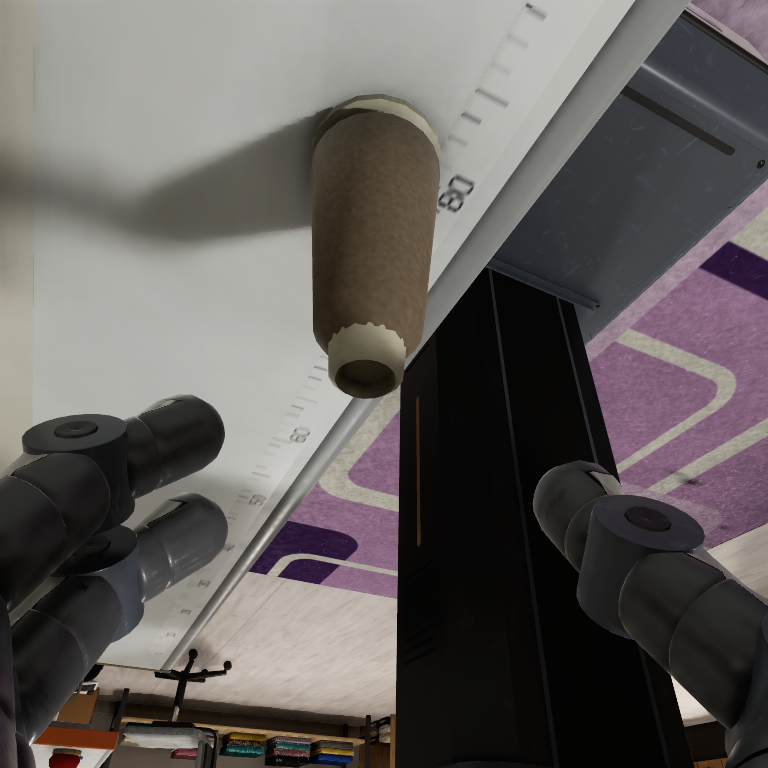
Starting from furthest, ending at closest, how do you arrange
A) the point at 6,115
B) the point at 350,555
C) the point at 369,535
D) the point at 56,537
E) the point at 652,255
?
1. the point at 350,555
2. the point at 369,535
3. the point at 652,255
4. the point at 6,115
5. the point at 56,537

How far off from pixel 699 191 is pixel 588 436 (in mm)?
372

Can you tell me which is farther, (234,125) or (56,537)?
(234,125)

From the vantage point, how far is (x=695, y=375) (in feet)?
4.87

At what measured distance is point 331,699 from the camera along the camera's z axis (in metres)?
4.61

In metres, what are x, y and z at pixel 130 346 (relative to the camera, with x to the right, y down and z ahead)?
(-0.139, -0.021, 0.320)

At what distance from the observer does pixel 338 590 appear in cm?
273.5

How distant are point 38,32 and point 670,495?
7.003 feet

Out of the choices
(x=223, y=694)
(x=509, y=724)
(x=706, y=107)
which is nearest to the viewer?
(x=509, y=724)

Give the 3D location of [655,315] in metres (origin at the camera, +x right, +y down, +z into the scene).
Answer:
(0.618, -0.156, 1.325)

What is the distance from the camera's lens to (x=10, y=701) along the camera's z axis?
0.06 metres

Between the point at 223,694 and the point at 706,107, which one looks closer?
the point at 706,107

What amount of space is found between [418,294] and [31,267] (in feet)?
0.69

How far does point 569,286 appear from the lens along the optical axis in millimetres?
927

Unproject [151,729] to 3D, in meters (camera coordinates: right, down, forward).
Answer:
(-1.316, 1.955, 3.294)

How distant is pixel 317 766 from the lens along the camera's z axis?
5214mm

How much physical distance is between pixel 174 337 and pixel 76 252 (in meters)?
0.06

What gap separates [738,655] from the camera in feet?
0.25

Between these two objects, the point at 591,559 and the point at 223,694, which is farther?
the point at 223,694

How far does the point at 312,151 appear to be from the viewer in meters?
0.23

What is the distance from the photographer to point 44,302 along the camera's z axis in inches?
11.62

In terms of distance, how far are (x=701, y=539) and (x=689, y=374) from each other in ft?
5.13

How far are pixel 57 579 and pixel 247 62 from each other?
0.18 metres
